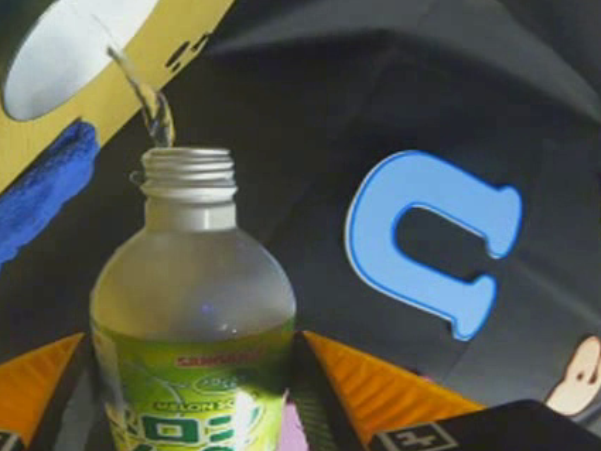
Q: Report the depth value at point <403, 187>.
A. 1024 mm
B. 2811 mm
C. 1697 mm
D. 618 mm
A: D. 618 mm
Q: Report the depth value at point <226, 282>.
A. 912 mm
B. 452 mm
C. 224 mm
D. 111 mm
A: D. 111 mm
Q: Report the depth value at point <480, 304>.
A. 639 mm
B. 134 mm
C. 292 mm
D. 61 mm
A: A. 639 mm
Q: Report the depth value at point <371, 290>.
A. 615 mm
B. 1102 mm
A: A. 615 mm
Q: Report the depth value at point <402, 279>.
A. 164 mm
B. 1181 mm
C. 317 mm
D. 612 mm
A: D. 612 mm
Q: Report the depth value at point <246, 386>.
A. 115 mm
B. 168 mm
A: A. 115 mm
